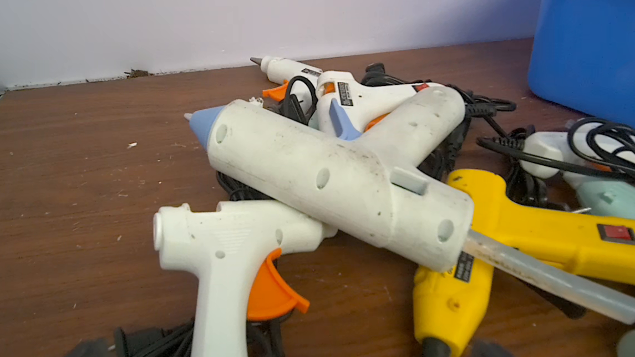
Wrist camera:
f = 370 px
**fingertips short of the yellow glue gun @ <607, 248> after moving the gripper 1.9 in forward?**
Yes.

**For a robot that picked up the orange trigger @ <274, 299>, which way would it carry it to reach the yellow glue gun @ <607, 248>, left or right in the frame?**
Right.

